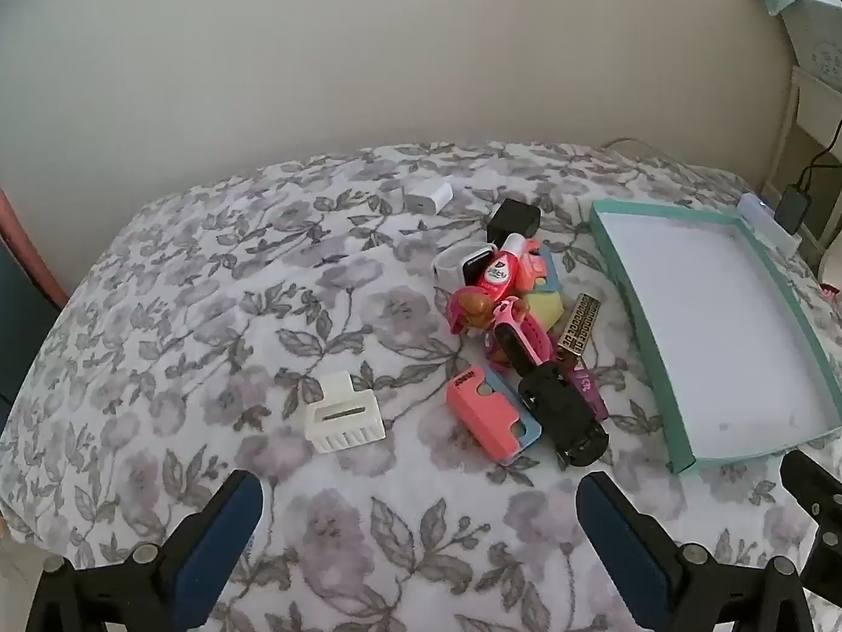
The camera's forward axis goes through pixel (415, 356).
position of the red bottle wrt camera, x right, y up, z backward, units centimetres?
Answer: 6.8, 7.4, -30.3
